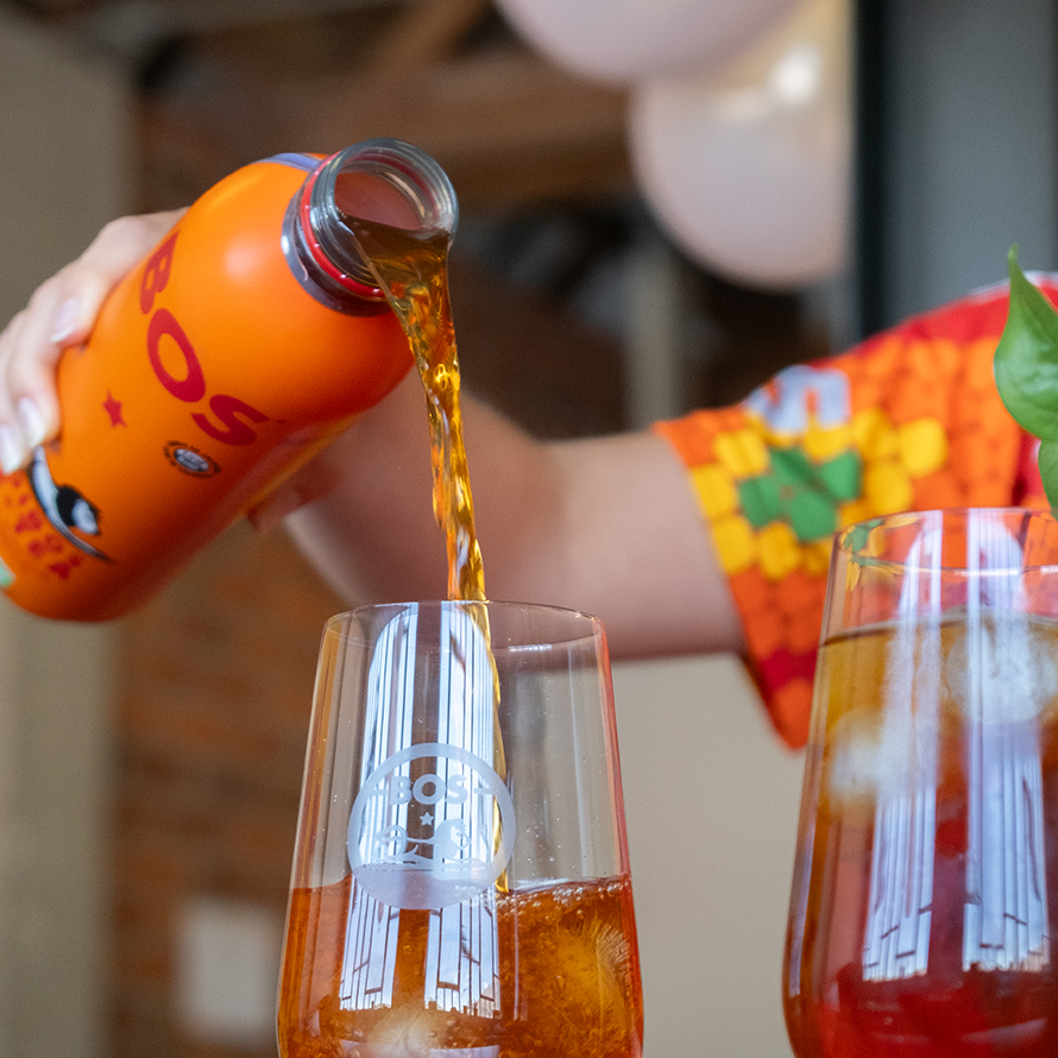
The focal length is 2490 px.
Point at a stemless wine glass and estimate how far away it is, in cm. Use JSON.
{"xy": [460, 869], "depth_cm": 50.9}
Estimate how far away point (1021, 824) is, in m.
0.483
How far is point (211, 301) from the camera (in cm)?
67.7
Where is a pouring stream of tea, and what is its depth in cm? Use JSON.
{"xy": [440, 382], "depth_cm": 63.6}
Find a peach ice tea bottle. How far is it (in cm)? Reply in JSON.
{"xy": [206, 382], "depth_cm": 68.7}
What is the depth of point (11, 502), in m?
0.798
